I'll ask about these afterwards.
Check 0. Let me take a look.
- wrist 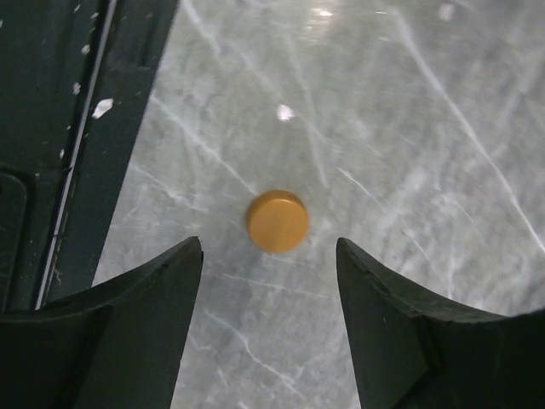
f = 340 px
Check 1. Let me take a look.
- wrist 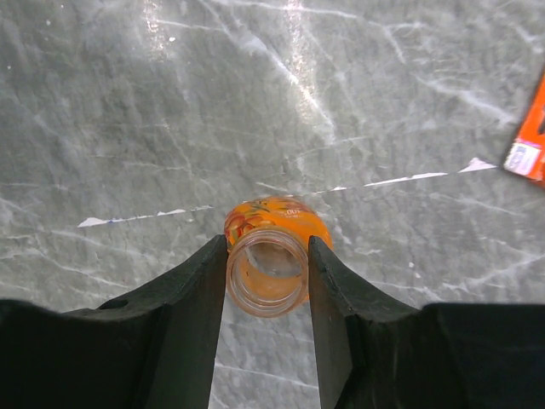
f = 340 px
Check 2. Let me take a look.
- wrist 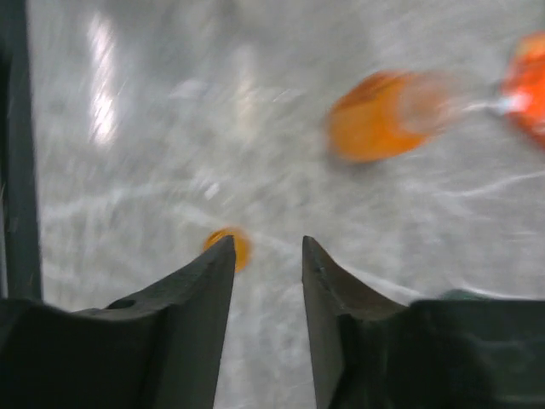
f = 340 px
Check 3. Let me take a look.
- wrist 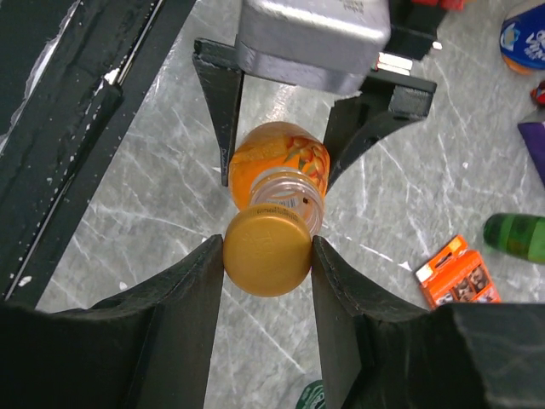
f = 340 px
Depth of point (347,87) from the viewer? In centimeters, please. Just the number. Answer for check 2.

30.8

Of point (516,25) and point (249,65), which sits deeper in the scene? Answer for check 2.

point (516,25)

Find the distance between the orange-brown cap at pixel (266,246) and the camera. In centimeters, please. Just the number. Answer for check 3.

13.9

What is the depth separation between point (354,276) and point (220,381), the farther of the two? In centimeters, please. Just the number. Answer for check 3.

34.3

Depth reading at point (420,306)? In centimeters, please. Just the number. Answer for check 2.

3.4

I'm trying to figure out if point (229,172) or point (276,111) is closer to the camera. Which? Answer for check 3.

point (229,172)

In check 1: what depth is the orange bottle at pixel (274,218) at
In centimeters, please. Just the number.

17.7

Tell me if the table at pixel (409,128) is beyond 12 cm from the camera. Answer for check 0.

yes

